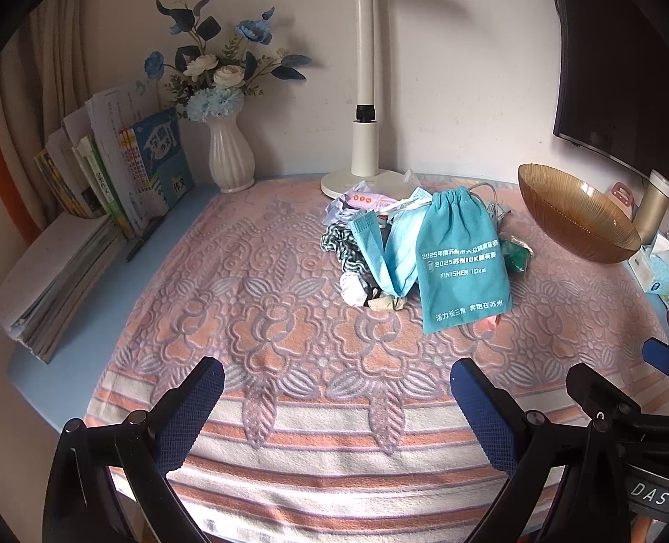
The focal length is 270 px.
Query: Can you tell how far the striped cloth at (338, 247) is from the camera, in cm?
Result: about 31.3 centimeters
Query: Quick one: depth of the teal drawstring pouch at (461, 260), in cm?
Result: about 22.0 centimeters
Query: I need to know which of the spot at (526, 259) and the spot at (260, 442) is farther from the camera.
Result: the spot at (526, 259)
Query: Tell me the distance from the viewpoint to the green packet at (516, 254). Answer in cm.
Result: about 27.3 centimeters
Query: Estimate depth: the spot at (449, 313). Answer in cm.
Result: about 22.6 centimeters
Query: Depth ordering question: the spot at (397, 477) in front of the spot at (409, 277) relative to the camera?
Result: yes
